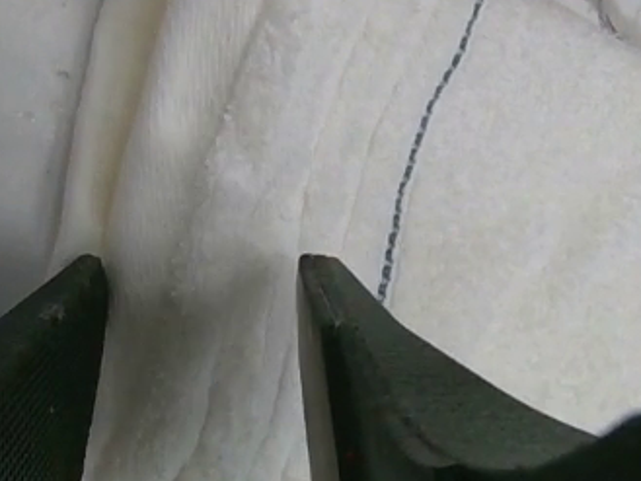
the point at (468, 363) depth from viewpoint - 0.213 metres
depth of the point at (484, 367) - 0.216 metres
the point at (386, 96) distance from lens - 0.180 metres
